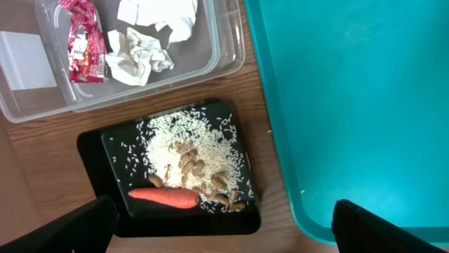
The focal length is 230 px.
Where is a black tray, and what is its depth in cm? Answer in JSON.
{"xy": [149, 218], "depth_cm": 40.2}
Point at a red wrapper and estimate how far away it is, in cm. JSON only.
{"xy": [86, 41], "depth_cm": 32.4}
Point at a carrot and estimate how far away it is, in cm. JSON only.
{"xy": [179, 197], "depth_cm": 34.6}
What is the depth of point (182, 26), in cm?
25.7
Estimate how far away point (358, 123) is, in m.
0.26
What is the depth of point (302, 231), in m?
0.32
